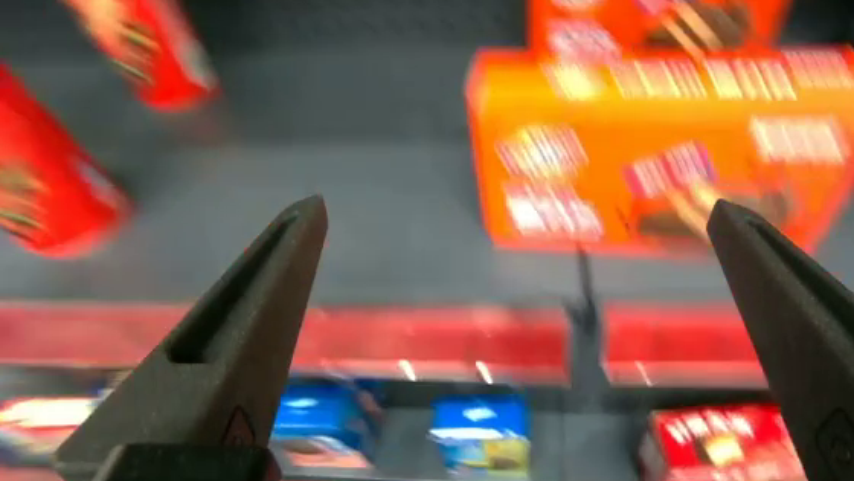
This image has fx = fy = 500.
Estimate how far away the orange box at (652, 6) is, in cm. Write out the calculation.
Actual size: about 19.3 cm
Opposite edges: (529, 6), (786, 6)
Size in the image = 786 - 529 = 257 px
Depth = focal length * actual size / size in the image = 500 * 19.3 / 257 = 37.5 cm
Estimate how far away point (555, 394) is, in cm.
63.0
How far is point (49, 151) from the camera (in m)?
0.299
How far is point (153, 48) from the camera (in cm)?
40.7
